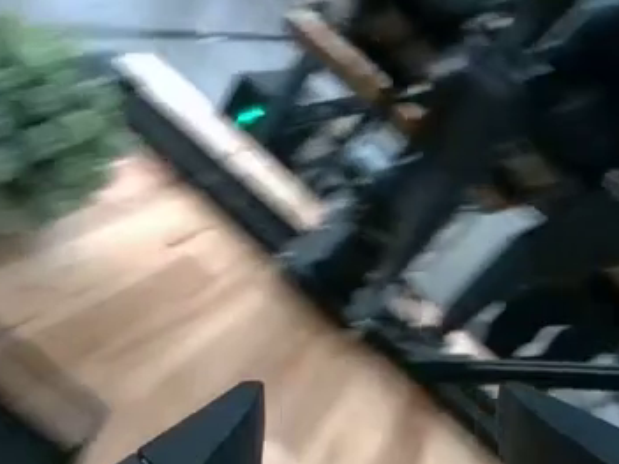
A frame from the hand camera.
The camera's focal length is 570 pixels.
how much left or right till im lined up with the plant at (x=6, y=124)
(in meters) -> Left 0.208 m
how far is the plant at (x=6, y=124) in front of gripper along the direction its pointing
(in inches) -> Approx. 10.0 in
